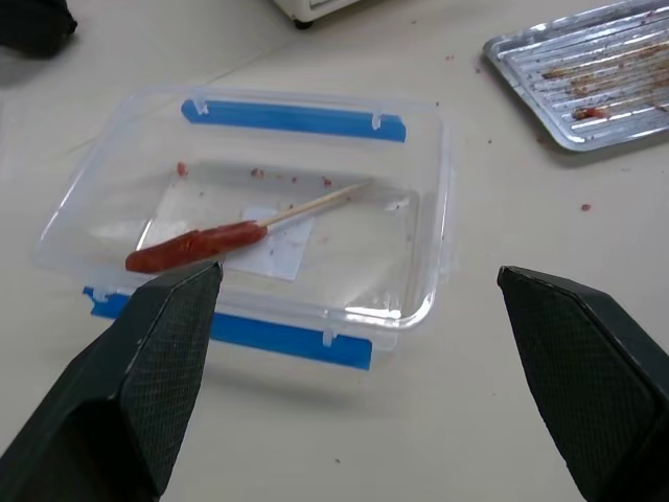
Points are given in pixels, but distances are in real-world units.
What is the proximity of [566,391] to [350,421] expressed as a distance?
0.15 meters

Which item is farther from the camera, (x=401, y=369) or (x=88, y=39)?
(x=88, y=39)

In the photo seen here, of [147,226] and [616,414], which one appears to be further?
[147,226]

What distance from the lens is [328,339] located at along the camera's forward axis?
210 millimetres

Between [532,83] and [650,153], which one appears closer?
[650,153]

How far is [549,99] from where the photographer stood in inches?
12.22

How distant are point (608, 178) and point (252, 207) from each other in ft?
0.79

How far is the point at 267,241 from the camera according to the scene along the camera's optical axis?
0.28 m

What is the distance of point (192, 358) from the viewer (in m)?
0.08

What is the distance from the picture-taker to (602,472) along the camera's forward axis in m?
0.06

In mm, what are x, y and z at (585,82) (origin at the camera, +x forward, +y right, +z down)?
(314, 193, -130)

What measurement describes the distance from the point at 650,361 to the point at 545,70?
1.102ft

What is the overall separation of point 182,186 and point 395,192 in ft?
0.53

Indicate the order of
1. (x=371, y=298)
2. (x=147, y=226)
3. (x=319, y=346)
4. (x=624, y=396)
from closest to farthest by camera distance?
(x=624, y=396) → (x=319, y=346) → (x=371, y=298) → (x=147, y=226)

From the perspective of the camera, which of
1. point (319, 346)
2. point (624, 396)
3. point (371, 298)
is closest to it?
point (624, 396)

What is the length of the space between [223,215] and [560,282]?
249 millimetres

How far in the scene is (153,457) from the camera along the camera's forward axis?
0.06 metres

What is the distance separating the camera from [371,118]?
0.997 feet

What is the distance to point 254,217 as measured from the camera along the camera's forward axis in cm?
29.2

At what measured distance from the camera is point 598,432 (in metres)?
0.07

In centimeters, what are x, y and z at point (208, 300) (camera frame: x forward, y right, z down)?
(9.4, -2.8, 1.1)

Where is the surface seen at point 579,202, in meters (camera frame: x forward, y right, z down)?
(0.264, 0.158, -0.032)

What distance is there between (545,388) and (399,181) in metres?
0.23
